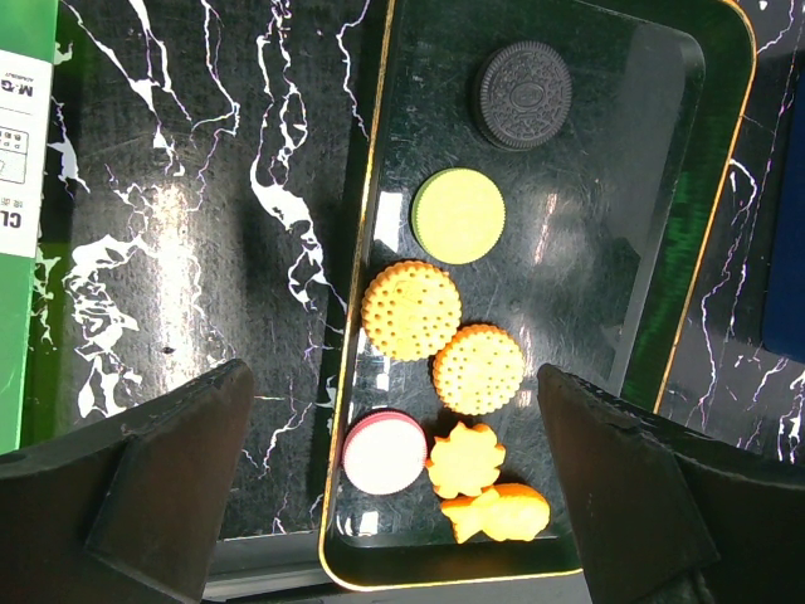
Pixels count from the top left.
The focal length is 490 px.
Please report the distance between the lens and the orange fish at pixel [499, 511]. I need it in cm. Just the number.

27.0

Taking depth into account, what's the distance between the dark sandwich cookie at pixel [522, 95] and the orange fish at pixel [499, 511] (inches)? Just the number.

8.4

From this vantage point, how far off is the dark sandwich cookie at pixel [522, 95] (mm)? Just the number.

217

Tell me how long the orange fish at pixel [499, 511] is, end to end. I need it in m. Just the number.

0.062

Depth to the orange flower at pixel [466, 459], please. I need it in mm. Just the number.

257

